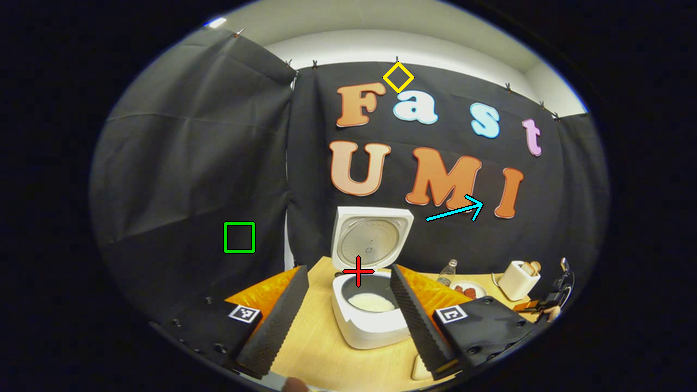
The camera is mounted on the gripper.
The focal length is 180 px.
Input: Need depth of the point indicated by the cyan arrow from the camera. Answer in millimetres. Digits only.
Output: 727
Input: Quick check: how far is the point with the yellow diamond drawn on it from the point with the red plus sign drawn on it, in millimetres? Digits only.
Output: 1128
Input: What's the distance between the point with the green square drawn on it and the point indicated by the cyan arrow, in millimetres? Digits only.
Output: 1257
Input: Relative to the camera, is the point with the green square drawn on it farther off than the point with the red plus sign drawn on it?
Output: yes
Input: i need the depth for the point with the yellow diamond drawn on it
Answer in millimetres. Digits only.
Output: 745
